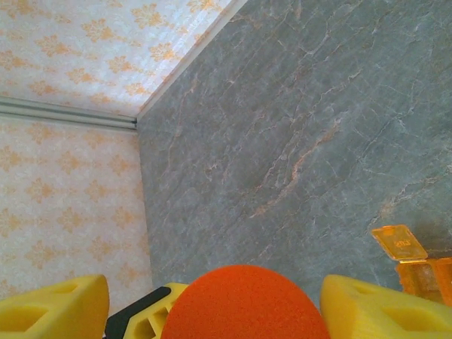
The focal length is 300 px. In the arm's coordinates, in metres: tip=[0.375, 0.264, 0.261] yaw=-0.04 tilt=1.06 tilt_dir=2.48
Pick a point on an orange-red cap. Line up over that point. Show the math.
Orange-red cap: pixel (245, 316)
Going straight down, the gripper lands at: (215, 289)
Offset right in the image ≈ 0.009 m
Offset up in the image ≈ -0.007 m
Image right, in the arm's axes = (cos(yaw), sin(yaw)) = (cos(-0.04), sin(-0.04)) = (0.999, -0.040)
Image up, in the arm's axes = (-sin(yaw), cos(yaw)) = (0.040, 0.999)
Move = offset right × image right + offset up × image up = 0.009 × (0.999, -0.040) + (-0.007) × (0.040, 0.999) = (0.009, -0.007) m
New position = tip + move = (0.375, 0.264) + (0.009, -0.007) = (0.384, 0.257) m
Distance to move = √(0.009² + (-0.007)²) = 0.011 m
Already lined up (within 0.02 m)? 0.011 < 0.02, so yes
